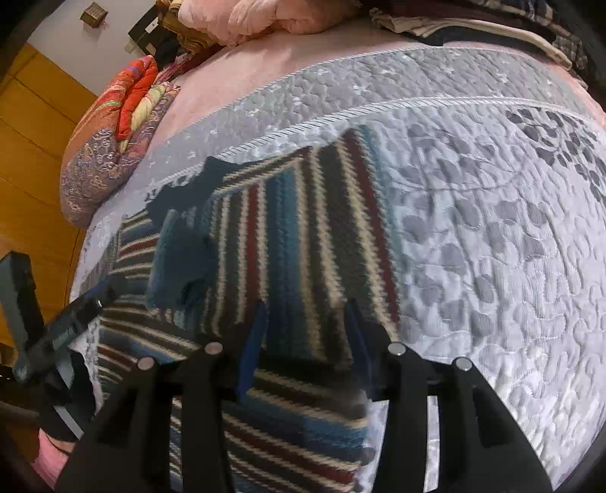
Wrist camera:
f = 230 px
the bed located at (x=492, y=234) range from camera = 5.2 in
measured depth of the knitted sweater located at (x=288, y=234) = 7.2 in
viewer distance to the spot at pixel (x=445, y=163) = 6.5 in
the spot at pixel (x=384, y=212) z distance from camera = 5.8 in
viewer distance to the spot at pixel (x=335, y=274) = 5.8 in
